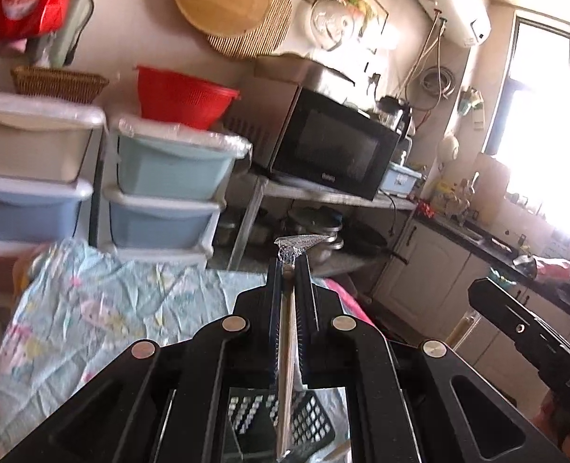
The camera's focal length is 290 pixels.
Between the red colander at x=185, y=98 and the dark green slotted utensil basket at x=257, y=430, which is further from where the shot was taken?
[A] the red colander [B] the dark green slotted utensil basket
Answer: [A] the red colander
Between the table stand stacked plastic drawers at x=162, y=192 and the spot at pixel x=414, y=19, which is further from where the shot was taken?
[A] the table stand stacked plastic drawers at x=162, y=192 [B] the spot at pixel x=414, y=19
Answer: [B] the spot at pixel x=414, y=19
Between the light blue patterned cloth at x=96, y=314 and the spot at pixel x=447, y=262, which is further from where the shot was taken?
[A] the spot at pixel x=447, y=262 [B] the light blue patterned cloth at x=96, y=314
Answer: [A] the spot at pixel x=447, y=262
